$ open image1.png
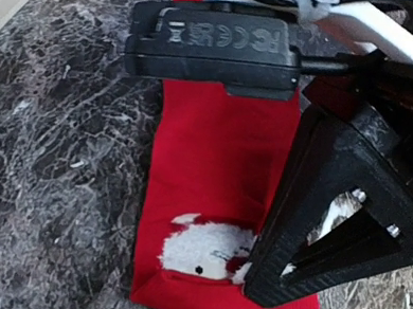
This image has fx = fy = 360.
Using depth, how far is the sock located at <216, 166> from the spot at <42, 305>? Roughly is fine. 10 cm.
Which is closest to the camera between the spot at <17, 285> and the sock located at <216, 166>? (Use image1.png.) The spot at <17, 285>.
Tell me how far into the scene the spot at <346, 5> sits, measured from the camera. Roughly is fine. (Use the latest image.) 9 cm.
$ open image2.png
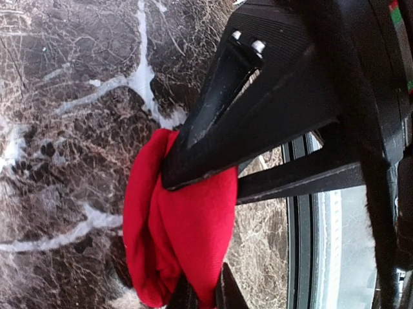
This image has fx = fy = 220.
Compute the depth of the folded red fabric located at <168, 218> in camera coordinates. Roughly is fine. 8 cm.
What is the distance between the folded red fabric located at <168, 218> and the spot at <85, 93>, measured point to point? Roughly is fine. 6 cm.
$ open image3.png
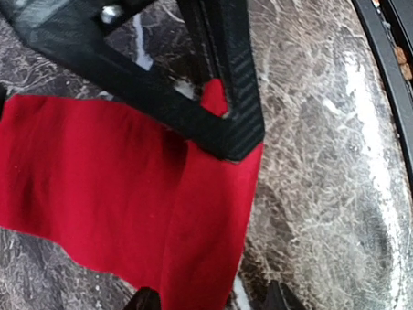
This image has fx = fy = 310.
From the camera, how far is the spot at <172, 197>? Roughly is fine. 13 cm.
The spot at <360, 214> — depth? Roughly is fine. 12 cm.
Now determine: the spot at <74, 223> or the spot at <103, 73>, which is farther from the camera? The spot at <74, 223>.
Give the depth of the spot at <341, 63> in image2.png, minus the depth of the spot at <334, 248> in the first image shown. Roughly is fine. -10 cm.
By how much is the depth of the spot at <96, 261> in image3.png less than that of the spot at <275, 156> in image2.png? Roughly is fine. 2 cm.
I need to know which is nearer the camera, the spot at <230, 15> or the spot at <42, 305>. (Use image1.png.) The spot at <230, 15>.
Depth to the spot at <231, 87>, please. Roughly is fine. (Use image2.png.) 8 cm.
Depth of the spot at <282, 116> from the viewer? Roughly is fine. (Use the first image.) 19 cm.
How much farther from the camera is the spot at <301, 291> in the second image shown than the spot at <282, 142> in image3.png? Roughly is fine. 3 cm.
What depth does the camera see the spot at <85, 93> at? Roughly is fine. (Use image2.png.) 8 cm.
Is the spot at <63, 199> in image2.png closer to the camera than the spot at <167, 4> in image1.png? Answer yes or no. Yes.
